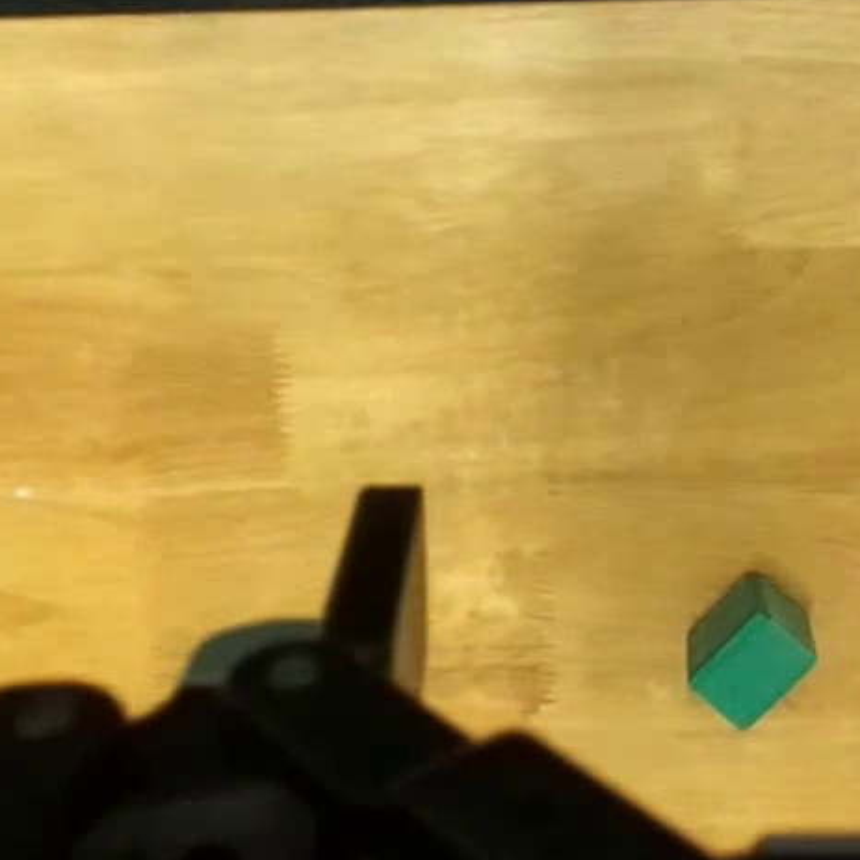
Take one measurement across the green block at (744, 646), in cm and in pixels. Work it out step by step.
Actual size ≈ 3.6 cm
Edges: (707, 610), (789, 691)
Size in the image = √((789 − 707)² + (691 − 610)²) = 115 px
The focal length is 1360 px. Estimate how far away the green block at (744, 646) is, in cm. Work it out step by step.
Depth = focal length × actual size / size in the image = 1360 × 3.6 / 115 = 42.6 cm
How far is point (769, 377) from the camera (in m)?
0.419
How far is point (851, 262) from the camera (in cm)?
40.8
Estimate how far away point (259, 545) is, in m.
0.447
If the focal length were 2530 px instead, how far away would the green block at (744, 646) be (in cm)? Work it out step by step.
Depth = focal length × actual size / size in the image = 2530 × 3.6 / 115 = 79.2 cm
